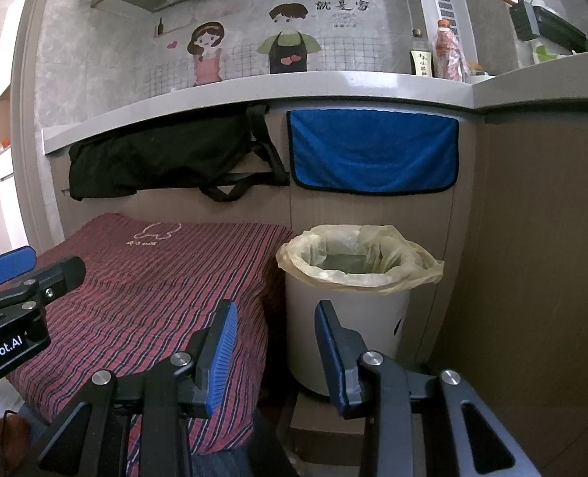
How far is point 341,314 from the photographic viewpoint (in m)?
0.373

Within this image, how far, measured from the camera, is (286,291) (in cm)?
42.8

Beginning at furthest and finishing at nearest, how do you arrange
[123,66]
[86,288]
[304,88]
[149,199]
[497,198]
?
[123,66] > [149,199] > [304,88] > [497,198] > [86,288]

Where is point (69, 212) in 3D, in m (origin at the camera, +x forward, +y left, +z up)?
(0.752, 0.843, 0.100)

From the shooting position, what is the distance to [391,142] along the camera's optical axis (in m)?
0.490

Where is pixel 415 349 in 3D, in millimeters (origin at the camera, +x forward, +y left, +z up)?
(673, -354, -316)

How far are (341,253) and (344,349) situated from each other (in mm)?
463

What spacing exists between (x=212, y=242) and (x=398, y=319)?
0.384m

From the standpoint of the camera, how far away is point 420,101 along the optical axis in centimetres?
44.1

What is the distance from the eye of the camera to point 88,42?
694mm

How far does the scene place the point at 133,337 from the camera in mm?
261

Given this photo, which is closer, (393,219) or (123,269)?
(123,269)

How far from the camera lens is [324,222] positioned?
59.0cm

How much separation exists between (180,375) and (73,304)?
1.279 feet

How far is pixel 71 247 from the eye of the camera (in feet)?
1.677

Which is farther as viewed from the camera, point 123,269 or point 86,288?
point 123,269

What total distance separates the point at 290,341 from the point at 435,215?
0.402 m

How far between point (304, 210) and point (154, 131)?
16.62 inches

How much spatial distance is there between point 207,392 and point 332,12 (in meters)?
1.264

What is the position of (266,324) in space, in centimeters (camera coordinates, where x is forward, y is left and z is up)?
(46.0, 4.8, -15.2)

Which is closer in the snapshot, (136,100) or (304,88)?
(304,88)

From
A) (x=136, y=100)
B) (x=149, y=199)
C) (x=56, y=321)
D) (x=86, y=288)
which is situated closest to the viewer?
(x=56, y=321)

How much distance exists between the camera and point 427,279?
0.358m
